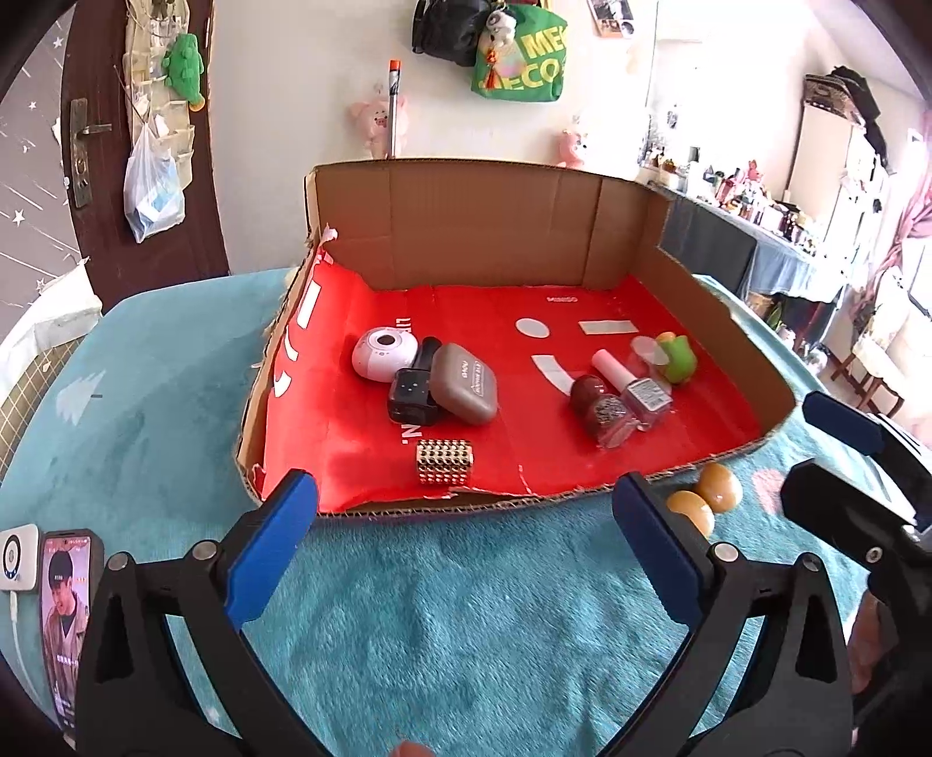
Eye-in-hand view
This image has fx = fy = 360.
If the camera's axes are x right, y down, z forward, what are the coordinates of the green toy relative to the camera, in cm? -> (18.5, -1.4, 27.2)
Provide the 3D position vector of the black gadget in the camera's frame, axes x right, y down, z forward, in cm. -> (-3.3, 1.6, 22.8)
